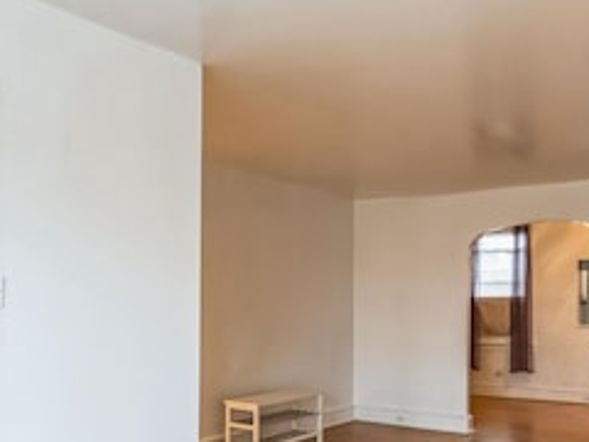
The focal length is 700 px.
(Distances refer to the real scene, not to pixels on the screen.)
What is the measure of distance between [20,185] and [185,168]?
2.97 feet

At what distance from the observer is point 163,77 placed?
3.39 metres

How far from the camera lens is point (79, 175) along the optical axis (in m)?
2.95

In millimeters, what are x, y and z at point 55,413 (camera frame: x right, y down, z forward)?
(-970, 786, 2735)

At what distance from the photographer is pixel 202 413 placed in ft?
18.6

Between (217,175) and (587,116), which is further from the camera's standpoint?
(217,175)

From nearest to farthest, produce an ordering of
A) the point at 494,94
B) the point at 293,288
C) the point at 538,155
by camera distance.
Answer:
the point at 494,94, the point at 538,155, the point at 293,288

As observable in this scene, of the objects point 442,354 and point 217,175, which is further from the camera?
point 442,354

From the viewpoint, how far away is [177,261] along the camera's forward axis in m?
3.37

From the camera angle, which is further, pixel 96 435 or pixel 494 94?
pixel 494 94

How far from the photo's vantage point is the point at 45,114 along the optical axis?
112 inches

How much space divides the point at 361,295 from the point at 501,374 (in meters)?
3.41

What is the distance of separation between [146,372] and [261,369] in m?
3.36

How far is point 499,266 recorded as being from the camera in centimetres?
1020

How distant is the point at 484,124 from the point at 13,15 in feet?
9.91

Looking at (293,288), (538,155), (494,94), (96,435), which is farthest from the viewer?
(293,288)

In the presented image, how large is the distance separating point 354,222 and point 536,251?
344 cm

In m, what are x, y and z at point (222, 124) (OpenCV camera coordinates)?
(-0.48, -0.61, 4.78)

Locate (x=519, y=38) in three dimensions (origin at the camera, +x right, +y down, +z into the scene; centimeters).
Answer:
(99, -78, 322)

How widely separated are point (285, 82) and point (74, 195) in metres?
1.43

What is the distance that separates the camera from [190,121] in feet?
11.5

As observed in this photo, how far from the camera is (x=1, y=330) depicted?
2580mm

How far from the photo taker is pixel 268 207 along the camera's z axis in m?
6.69
